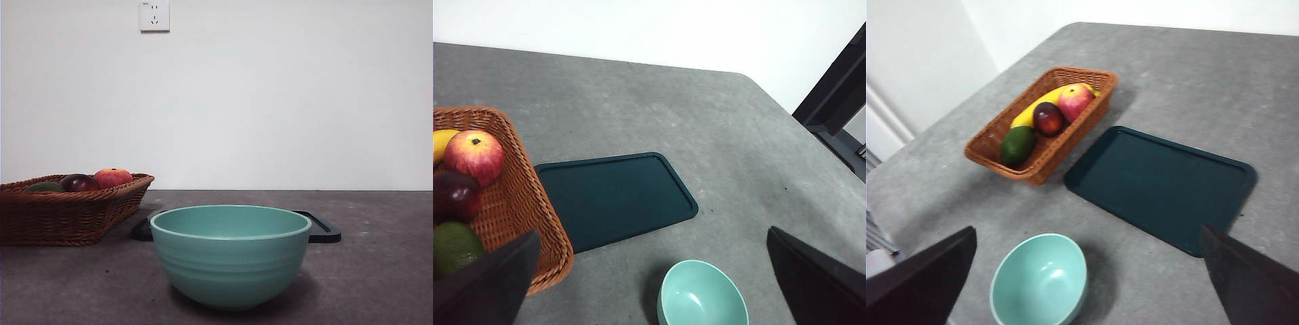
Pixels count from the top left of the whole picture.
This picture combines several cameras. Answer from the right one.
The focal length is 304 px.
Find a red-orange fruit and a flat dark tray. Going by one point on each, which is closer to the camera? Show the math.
Red-orange fruit: at (1075, 102), depth ~ 56.6 cm
Flat dark tray: at (1160, 187), depth ~ 46.0 cm
Comparison: 46.0 < 56.6
Closer to the camera: flat dark tray
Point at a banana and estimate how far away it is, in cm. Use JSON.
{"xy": [1032, 112], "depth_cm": 60.8}
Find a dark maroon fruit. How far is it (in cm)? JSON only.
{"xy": [1046, 118], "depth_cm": 56.7}
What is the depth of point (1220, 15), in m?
0.695
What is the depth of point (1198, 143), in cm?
50.2
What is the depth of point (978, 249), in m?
0.481
